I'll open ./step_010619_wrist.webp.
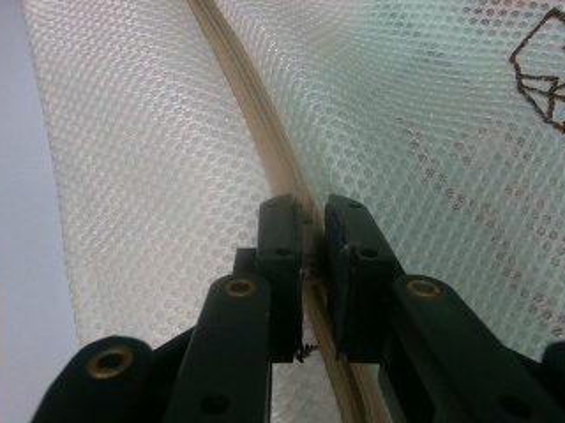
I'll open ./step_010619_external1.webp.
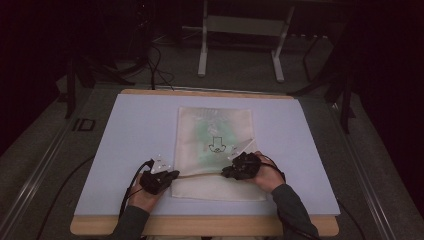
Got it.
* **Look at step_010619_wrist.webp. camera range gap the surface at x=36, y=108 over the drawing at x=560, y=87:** 30 millimeters
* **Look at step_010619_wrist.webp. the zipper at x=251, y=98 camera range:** 145 millimeters
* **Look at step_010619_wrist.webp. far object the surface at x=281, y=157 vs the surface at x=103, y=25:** The surface at x=103, y=25
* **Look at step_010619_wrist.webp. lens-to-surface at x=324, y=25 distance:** 170 millimeters
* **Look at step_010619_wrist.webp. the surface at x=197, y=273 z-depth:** 116 millimeters
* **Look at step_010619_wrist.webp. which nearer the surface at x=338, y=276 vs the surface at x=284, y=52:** The surface at x=338, y=276
